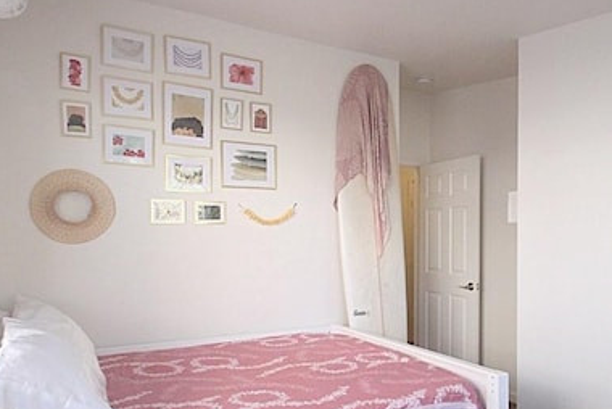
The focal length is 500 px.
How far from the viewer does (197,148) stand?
9.84ft

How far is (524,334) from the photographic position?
9.92ft

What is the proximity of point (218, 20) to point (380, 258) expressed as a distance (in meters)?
1.83

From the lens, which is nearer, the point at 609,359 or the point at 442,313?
the point at 609,359

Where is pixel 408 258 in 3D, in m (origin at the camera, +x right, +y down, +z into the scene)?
(1.00, 0.53, 4.75)

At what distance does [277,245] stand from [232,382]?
4.01ft

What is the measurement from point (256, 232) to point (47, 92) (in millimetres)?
1334

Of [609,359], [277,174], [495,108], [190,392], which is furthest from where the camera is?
[495,108]

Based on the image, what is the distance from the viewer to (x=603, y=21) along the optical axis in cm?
268

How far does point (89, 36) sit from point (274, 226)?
1.45 meters

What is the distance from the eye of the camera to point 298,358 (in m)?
2.53

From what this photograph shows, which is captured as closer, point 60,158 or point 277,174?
point 60,158

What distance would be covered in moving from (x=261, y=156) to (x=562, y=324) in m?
2.08

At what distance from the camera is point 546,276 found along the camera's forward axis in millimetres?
2901

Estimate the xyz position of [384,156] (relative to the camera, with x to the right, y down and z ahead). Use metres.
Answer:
(0.56, -0.33, 3.52)

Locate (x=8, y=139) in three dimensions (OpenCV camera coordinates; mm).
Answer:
(-1444, -310, 2582)

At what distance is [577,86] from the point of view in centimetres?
278

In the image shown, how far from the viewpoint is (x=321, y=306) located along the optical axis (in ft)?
11.0

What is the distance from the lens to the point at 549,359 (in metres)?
2.86

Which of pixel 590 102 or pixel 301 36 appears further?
pixel 301 36

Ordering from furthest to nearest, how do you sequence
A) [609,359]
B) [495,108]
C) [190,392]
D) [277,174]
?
1. [495,108]
2. [277,174]
3. [609,359]
4. [190,392]

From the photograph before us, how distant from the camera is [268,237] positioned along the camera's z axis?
10.5ft

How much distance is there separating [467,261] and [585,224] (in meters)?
1.47
